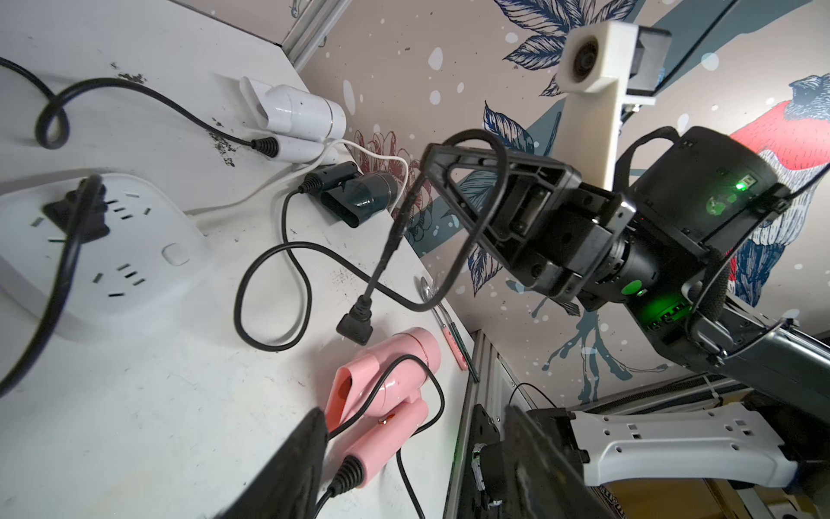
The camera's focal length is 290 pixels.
<question>To approach the pink blow dryer at (355, 382) from its side facing away from the gripper, should you come in from the right or left, in the camera's view?</question>
<answer>Left.</answer>
<question>To put a marker next to the pink blow dryer at (355, 382) on the side nearest the white power strip at (139, 267), should it go on the right or left of the pink blow dryer at (355, 382) in the photo?</question>
<answer>Left.</answer>
<question>Scanning the image from left to right, would you reach the black plug at (96, 233) before or after the gripper?</question>
<answer>Before.</answer>
<question>Which vertical line of a 3x3 composition grid lies closer to the white power strip at (139, 267): left or right?</question>
<answer>Left.</answer>
<question>If I crop the image to keep only what lies right of the gripper, will the black plug at (96, 233) still be in the crop?</question>
<answer>No.</answer>
